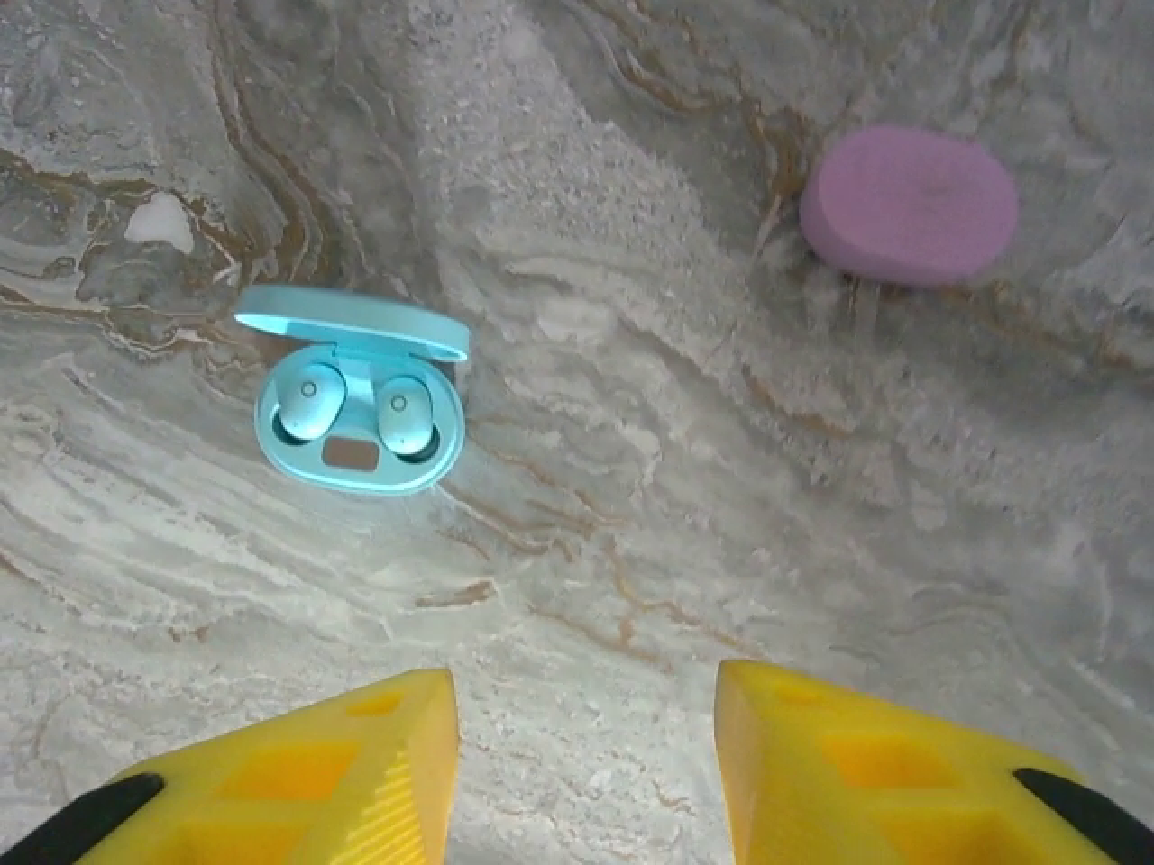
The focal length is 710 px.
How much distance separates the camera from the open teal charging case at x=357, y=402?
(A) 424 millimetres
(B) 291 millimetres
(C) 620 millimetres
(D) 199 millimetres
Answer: (D)
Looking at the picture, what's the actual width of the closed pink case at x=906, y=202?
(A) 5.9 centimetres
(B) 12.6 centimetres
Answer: (A)
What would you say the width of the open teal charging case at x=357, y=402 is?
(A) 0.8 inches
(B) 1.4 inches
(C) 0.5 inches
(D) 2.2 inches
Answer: (D)
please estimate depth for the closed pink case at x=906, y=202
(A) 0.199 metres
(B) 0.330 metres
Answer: (A)
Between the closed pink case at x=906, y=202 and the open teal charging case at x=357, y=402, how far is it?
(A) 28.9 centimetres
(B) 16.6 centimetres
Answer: (B)
